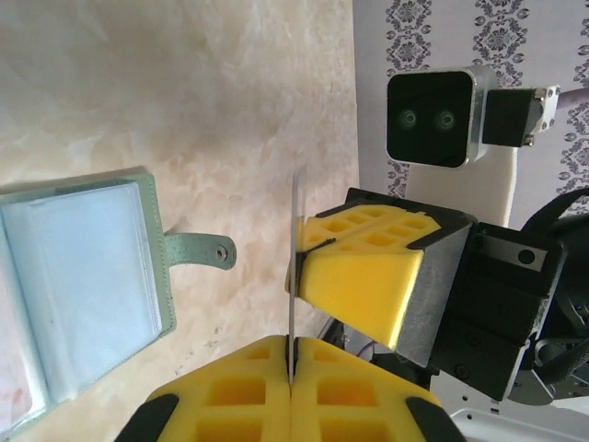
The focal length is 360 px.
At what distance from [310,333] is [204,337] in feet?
0.731

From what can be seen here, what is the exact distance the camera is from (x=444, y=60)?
1.887 feet

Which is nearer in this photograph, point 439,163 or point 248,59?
point 439,163

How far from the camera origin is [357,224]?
0.469 feet

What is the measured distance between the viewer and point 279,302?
1.263 ft

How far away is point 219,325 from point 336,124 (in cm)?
33.7

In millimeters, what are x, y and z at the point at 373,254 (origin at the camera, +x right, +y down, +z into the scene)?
(27, 10, 115)

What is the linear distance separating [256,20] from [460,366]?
30.5 cm

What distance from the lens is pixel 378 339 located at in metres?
0.117

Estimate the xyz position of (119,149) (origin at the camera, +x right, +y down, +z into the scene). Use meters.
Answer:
(-0.094, -0.041, 0.200)

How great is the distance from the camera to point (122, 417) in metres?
0.212

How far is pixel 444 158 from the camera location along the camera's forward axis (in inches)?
6.50

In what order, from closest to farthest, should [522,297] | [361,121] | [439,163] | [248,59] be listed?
[522,297]
[439,163]
[248,59]
[361,121]

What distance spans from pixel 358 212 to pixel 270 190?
207mm

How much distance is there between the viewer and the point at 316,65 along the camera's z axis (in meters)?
0.435

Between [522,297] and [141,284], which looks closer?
[522,297]

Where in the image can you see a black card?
[293,230]

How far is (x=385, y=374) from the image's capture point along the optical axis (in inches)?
2.81
